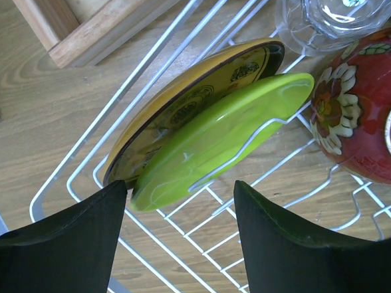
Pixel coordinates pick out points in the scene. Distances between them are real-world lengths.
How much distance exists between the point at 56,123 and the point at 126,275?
226mm

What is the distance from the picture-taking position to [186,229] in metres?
0.310

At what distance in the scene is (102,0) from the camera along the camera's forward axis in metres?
0.242

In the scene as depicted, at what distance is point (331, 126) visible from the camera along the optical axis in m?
0.186

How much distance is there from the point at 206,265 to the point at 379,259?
12.28 inches

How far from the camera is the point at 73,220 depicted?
0.283 ft

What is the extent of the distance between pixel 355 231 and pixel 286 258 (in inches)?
9.97

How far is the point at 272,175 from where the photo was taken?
0.879 feet

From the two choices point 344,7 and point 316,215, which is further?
point 316,215

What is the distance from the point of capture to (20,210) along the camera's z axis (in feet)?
1.173

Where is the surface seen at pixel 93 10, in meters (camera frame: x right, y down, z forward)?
(-0.098, -0.129, 0.246)

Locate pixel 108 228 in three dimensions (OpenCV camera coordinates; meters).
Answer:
(-0.039, 0.037, 0.115)

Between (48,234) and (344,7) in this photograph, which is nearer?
(48,234)

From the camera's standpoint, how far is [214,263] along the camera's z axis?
31.8cm

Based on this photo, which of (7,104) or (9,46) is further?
(7,104)

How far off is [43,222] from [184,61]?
0.655 feet

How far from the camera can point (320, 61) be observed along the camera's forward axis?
22.6cm
